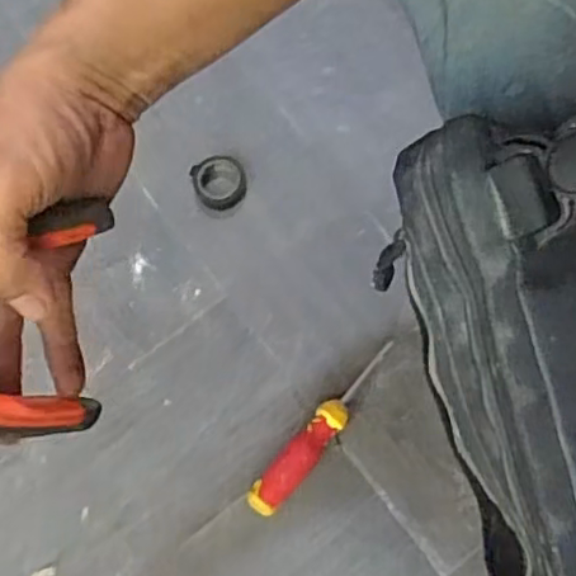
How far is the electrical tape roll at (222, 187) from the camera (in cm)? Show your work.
Opposite edges: (191, 183), (247, 183)
True span parallel to the image plane ≈ 5.2 cm
Apparent span = 247 - 191 = 56 px
Focal length ≈ 780 px
Depth = focal length * true span / apparent span = 780 * 5.2 / 56 = 72.4 cm
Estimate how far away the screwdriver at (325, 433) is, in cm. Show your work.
Opposite edges: (393, 343), (253, 510)
True span parallel to the image plane ≈ 18.4 cm
Apparent span = sqrt((393 - 253)^2 + (510 - 343)^2) = 218 px
Depth = focal length * true span / apparent span = 780 * 18.4 / 218 = 65.8 cm
